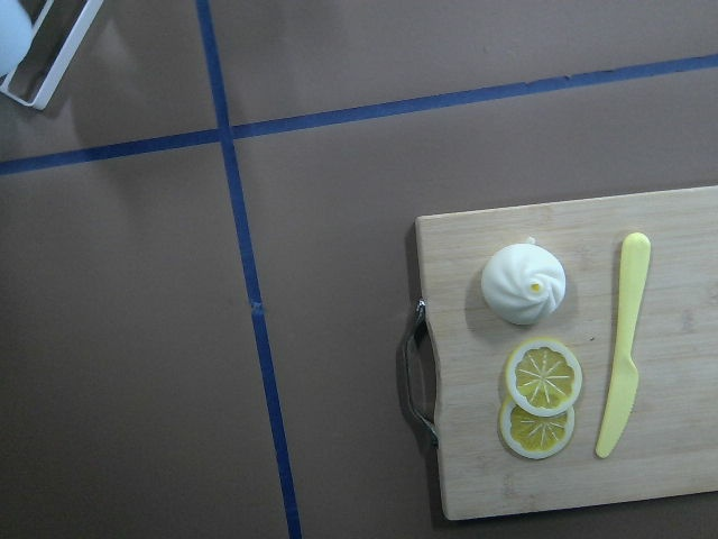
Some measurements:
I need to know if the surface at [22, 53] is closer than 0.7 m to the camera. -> yes
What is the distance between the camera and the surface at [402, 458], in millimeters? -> It's roughly 418 mm from the lens.
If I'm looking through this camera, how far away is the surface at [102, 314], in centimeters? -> 40.6 cm from the camera.
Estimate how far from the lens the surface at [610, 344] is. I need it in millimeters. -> I'd estimate 402 mm.
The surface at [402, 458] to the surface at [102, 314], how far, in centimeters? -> Best guess: 26.1 cm.
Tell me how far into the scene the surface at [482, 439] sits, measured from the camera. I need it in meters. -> Estimated at 0.402 m.
